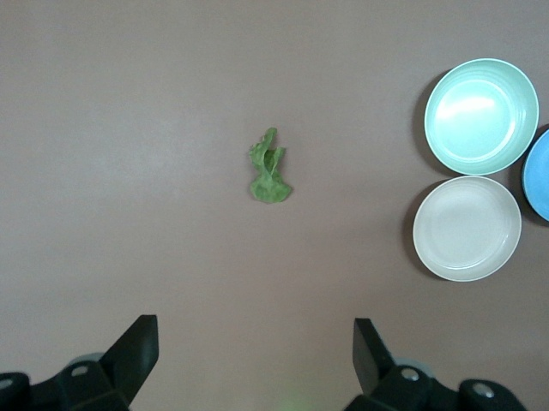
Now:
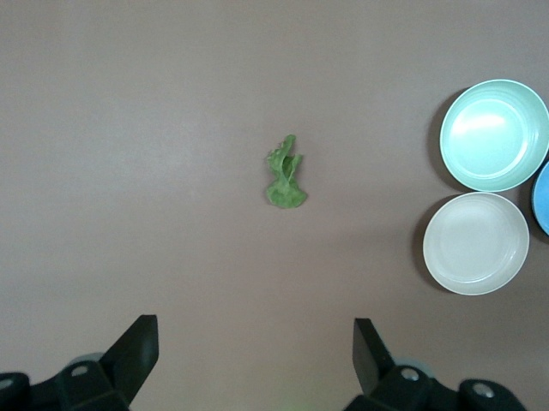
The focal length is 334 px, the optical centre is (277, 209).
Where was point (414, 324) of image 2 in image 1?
[409, 313]
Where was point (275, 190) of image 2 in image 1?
[259, 185]
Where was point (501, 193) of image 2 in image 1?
[490, 176]
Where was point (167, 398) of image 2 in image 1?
[164, 399]
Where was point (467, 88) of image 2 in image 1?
[450, 69]
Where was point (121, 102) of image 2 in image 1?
[98, 104]
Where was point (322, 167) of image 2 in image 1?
[305, 159]
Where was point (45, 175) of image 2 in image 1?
[27, 183]
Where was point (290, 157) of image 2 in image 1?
[271, 151]
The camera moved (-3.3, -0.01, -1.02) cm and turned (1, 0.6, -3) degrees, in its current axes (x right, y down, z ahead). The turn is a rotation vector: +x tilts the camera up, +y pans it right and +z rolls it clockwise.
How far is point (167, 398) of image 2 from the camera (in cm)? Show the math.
Same point in image 1: (164, 399)
Lens distortion: small
Corrected for the turn = (164, 399) rotated by (-1, -0.6, 3) degrees = (149, 401)
Parallax in x = 149 − 167 = -18 px
Pixels from centre = 149 − 277 = -128 px
Depth = (focal length × move right − pixels from centre × move ahead) / parallax = (334 × (-3.3) − (-128) × (-1.02)) / (-18) = (-1102.2 − 130.56) / (-18) = -1232.76 / (-18) = 68.5 cm
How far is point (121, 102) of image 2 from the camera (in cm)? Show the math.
Same point in image 1: (98, 104)
Lens distortion: small
Corrected for the turn = (98, 104) rotated by (-1, -0.6, 3) degrees = (100, 101)
Parallax in x = 100 − 121 = -21 px
Pixels from centre = 100 − 277 = -177 px
Depth = (focal length × move right − pixels from centre × move ahead) / parallax = (334 × (-3.3) − (-177) × (-1.02)) / (-21) = (-1102.2 − 180.54) / (-21) = -1282.74 / (-21) = 61.1 cm
